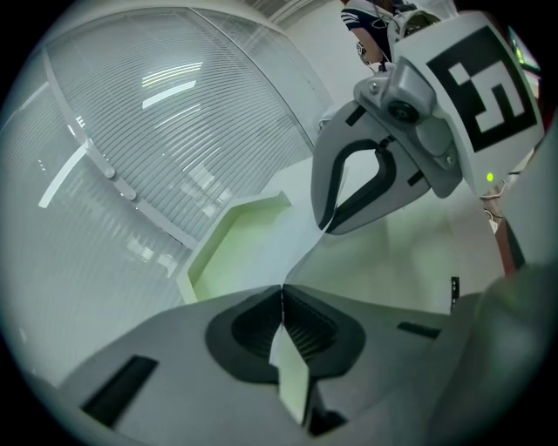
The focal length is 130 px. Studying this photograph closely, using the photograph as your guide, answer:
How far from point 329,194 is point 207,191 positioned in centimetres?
42.3

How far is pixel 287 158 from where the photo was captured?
2.351 ft

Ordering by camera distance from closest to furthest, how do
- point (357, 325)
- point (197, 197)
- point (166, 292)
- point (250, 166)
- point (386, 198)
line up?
point (357, 325) < point (386, 198) < point (166, 292) < point (197, 197) < point (250, 166)

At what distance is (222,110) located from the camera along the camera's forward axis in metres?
0.44

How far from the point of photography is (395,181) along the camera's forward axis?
0.09 metres

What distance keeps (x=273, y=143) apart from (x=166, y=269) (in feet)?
2.36

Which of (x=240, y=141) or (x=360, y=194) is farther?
(x=240, y=141)

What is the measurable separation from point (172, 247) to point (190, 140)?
36.2 cm

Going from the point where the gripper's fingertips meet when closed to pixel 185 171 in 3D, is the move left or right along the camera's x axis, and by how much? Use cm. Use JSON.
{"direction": "left", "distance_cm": 31.5}

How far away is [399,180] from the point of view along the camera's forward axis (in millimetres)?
84

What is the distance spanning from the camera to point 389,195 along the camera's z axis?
3.73 inches

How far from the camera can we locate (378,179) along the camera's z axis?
0.10 metres

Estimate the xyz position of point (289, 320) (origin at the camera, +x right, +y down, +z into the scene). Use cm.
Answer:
(0.8, 8.4, 9.6)

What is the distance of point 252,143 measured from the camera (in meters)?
0.55

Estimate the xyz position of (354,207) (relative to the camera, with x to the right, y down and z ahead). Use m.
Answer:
(0.072, -0.013, 0.117)

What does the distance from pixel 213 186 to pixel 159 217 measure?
0.20 meters

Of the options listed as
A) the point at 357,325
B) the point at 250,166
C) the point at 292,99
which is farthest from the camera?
the point at 292,99

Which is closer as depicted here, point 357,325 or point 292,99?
point 357,325

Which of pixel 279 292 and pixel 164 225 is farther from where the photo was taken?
pixel 164 225

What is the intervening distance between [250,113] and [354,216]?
727 mm

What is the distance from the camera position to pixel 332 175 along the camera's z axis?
0.343 ft

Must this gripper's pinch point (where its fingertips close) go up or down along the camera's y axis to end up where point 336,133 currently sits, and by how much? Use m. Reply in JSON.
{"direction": "up", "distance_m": 0.120}

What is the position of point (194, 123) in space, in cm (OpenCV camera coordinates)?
(-31.4, -36.3, 36.7)

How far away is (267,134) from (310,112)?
0.69 meters

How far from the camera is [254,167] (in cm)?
55.5

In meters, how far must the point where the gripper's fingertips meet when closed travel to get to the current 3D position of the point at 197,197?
0.41

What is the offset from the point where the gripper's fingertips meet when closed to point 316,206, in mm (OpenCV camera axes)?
(28, -68, 18)
